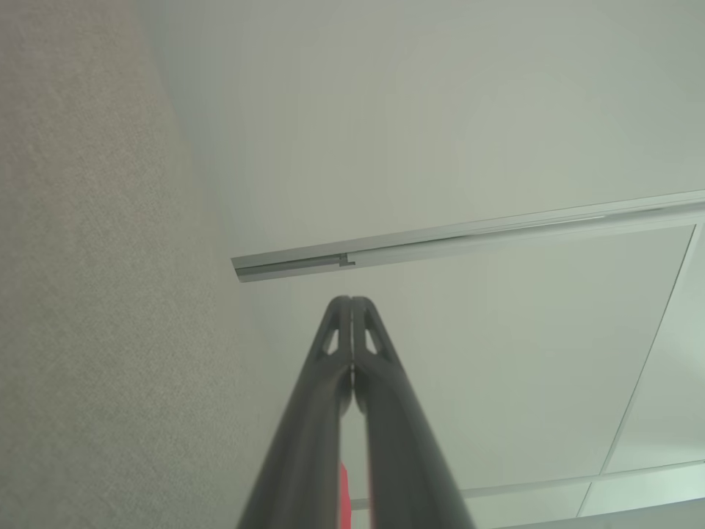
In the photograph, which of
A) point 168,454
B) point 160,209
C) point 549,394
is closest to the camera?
point 168,454

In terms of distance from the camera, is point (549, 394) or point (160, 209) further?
point (549, 394)

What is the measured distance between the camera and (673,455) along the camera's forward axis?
3.823 ft

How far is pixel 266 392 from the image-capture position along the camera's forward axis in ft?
1.517

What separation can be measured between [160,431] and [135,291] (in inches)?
3.75

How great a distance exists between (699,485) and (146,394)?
1.982 metres

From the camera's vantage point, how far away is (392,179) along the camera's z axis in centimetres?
67.6

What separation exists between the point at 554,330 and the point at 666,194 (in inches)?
14.59

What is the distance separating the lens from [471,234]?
74.9 cm

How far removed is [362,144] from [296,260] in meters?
0.268

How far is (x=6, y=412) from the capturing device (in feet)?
0.467

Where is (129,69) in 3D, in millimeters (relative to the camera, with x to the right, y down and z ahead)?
(-177, -156, 289)

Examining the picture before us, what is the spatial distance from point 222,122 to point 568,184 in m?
0.641

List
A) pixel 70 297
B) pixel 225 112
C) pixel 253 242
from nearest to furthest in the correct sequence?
pixel 70 297 < pixel 225 112 < pixel 253 242

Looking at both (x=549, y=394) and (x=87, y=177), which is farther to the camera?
(x=549, y=394)

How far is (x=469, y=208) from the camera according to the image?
2.331 ft

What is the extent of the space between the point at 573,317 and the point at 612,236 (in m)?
0.215

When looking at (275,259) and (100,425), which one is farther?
(275,259)

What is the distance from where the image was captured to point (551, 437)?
3.564ft

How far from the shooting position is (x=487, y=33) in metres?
0.560

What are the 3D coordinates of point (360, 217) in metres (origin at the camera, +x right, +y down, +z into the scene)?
(0.018, -0.093, 0.710)

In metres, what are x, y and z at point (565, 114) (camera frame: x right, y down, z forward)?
(0.371, -0.261, 0.623)

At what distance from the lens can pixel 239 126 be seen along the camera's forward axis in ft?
2.003
